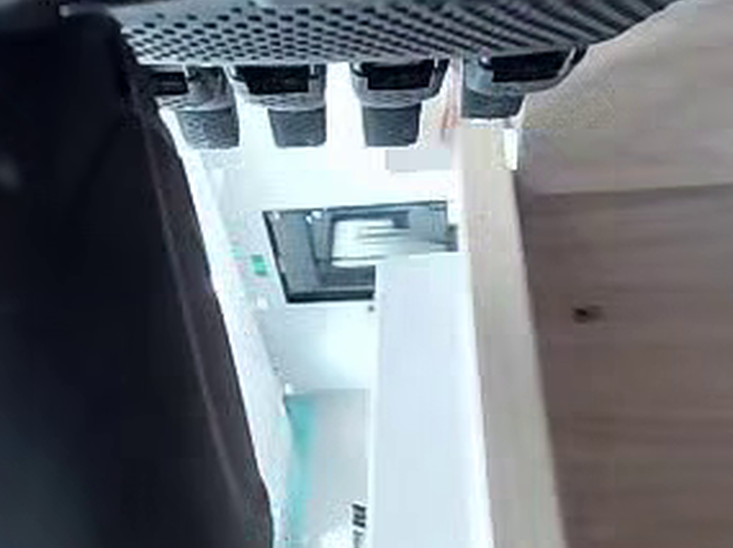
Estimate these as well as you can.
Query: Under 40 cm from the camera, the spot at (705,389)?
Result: Yes
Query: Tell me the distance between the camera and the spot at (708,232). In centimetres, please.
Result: Approximately 25.5 cm
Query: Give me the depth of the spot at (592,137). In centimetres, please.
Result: Approximately 23.4 cm
